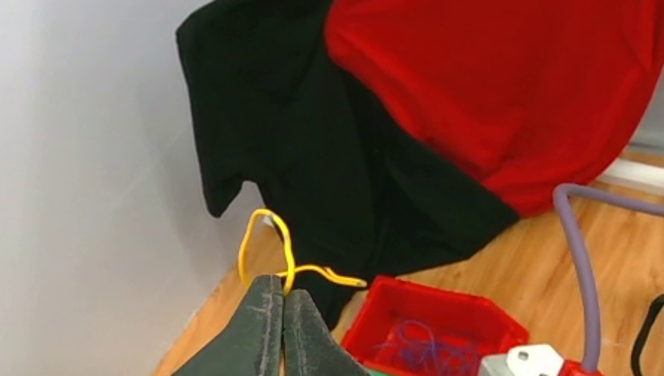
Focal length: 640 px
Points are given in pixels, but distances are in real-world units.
[request] Estimate the distance that separates pixel column 395, row 375 and pixel column 103, row 333. Reply in plain English.
[reply] Best guess: 38.6 cm.
[request] Pixel column 103, row 333 is less than 180 cm from camera, true?
[reply] Yes
[request] how far away is pixel column 602, row 265 from pixel column 498, row 8
Reply in plain English.
[reply] Looks like 33.0 cm.
[request] Please determine how far apart pixel column 110, row 360 and pixel column 15, row 189 are. Reply in plain English.
[reply] Best guess: 27.8 cm.
[request] Depth of pixel column 228, row 60 from the viewer? Reply in plain English.
[reply] Roughly 69.6 cm from the viewpoint.
